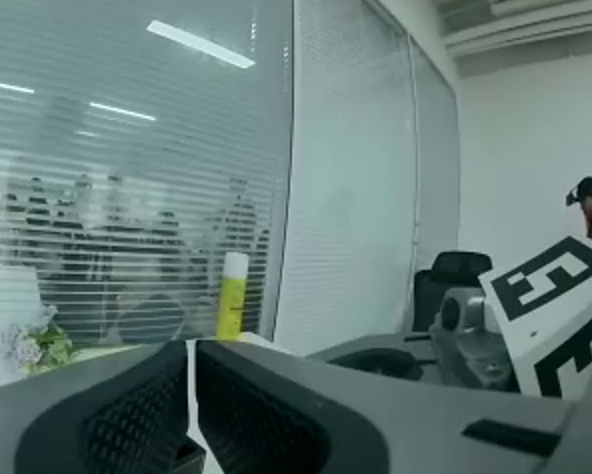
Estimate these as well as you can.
How far from the camera would you say point <325, 147> is in cm? Just the number.
111.1
nearer the camera? point <249, 5> or point <397, 261>
point <249, 5>
How far from the camera would you say point <391, 219> is in cm? Just the number.
157.4
Is point <259, 211> nearer to the camera than point <433, 153>, or the other way round?
point <259, 211>
dist point <397, 261> to point <433, 153> in cm? Just the number.
86.7
